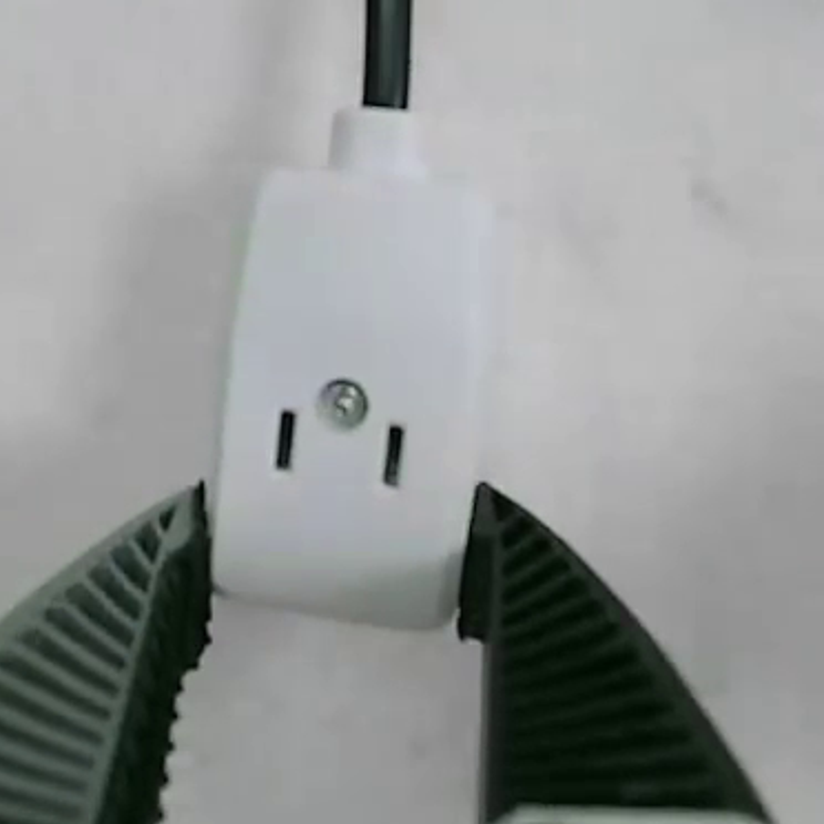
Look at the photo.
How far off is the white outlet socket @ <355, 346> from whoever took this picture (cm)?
10.6 centimetres
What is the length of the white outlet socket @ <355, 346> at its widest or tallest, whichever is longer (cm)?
5.6 centimetres
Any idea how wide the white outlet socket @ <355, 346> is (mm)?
28 millimetres
